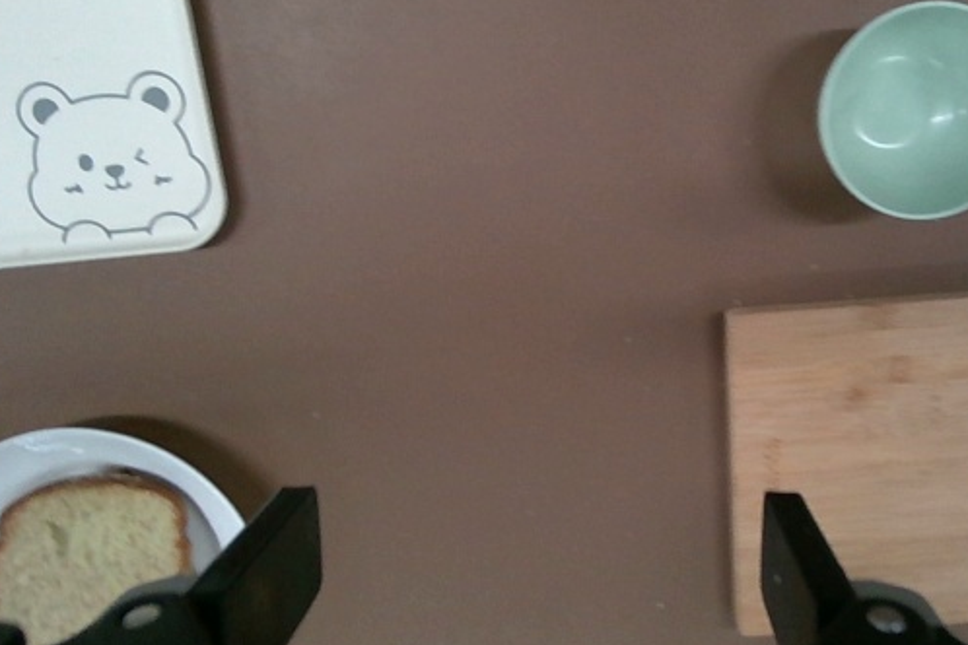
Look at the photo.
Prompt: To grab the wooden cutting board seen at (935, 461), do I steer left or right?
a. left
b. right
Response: b

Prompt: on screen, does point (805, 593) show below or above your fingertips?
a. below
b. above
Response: a

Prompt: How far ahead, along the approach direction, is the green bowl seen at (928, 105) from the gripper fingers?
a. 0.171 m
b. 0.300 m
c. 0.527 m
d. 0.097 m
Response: b

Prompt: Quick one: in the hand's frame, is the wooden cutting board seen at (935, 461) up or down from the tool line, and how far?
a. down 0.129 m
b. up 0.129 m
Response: a

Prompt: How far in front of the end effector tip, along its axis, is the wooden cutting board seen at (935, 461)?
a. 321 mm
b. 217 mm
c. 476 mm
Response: a

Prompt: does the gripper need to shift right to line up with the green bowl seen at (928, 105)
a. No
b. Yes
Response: b

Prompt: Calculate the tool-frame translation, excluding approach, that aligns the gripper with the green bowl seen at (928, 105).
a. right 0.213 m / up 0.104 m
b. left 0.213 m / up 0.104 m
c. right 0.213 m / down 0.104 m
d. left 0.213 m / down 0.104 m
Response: a

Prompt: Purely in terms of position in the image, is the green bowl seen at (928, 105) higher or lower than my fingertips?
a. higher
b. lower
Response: a

